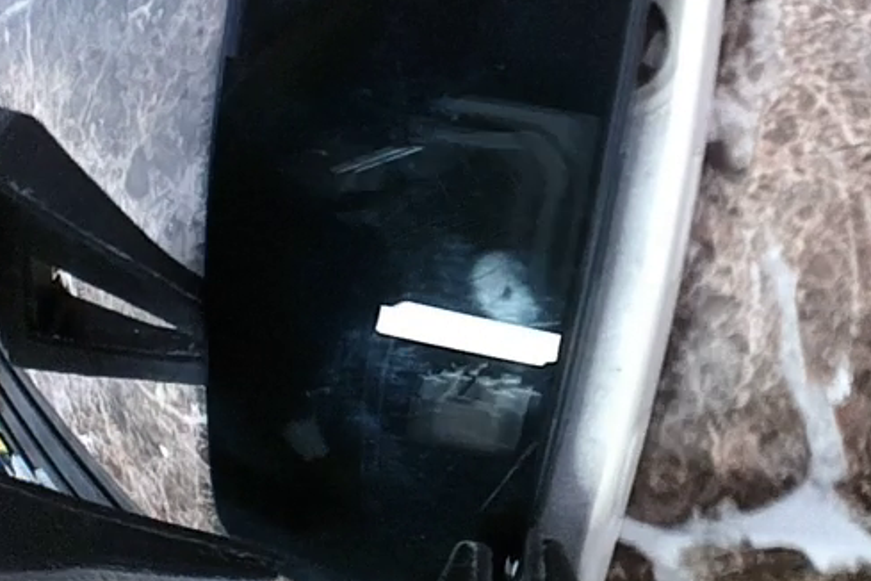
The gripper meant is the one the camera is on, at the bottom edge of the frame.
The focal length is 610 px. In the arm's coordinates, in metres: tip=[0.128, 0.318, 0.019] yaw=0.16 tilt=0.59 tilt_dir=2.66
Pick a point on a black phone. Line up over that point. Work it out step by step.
Black phone: at (440, 0)
Spot straight below the gripper: (512, 562)
Error right in the picture ≈ -0.009 m
Error up in the picture ≈ 0.091 m
Picture right, in the arm's axes = (cos(yaw), sin(yaw)) = (cos(0.16), sin(0.16)) = (0.987, 0.159)
Picture up, in the arm's axes = (-sin(yaw), cos(yaw)) = (-0.159, 0.987)
Move = error right · picture right + error up · picture up = -0.009 · (0.987, 0.159) + 0.091 · (-0.159, 0.987) = (-0.023, 0.088) m
New position = tip + move = (0.128, 0.318) + (-0.023, 0.088) = (0.105, 0.406) m
Length of the move = √((-0.023)² + 0.088²) = 0.091 m
Already lined up (within 0.02 m)? 0.091 ≥ 0.02, so no
